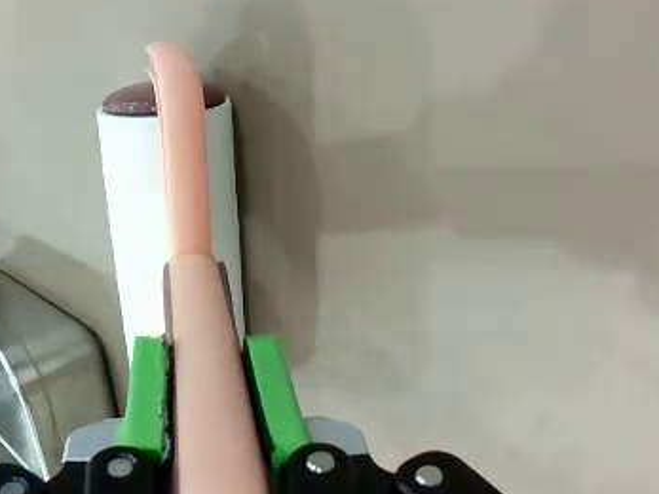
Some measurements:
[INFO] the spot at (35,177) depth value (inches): 14.0
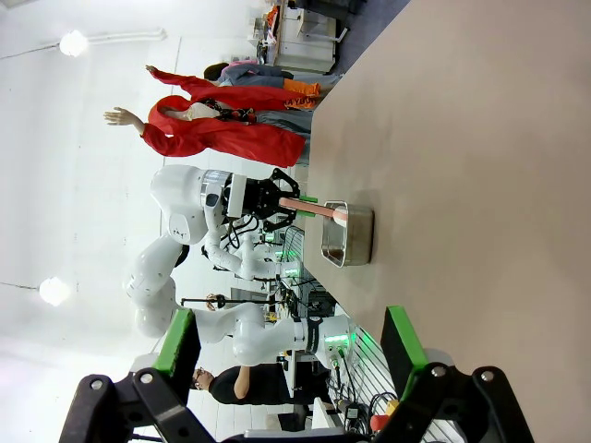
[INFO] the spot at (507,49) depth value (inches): 10.2
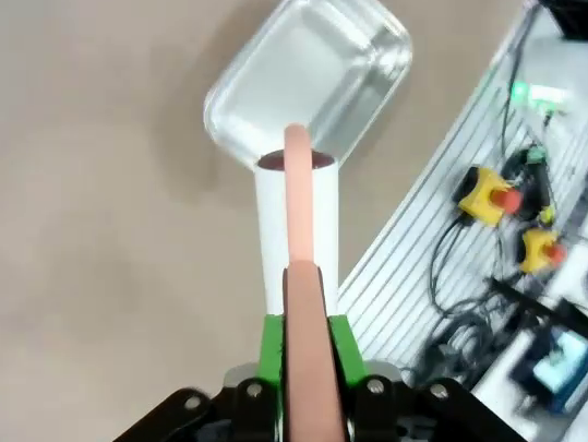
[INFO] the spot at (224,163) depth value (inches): 14.4
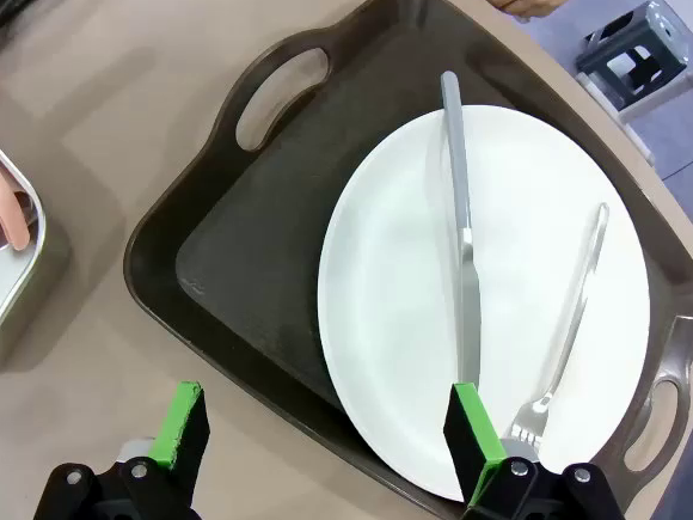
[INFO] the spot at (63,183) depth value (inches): 8.7
